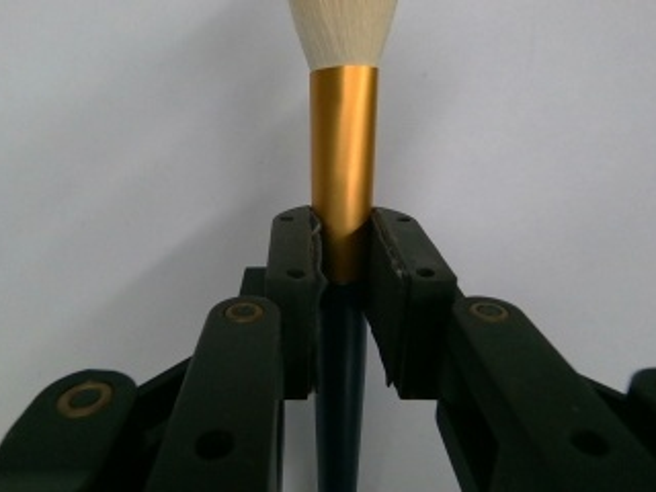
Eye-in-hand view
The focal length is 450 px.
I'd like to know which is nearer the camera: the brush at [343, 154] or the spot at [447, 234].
brush at [343, 154]
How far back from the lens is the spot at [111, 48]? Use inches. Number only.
5.0
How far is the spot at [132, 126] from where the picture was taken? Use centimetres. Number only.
12.7
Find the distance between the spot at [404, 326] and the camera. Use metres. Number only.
0.077
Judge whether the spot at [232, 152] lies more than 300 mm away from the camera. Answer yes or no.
no
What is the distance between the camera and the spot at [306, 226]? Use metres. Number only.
0.088
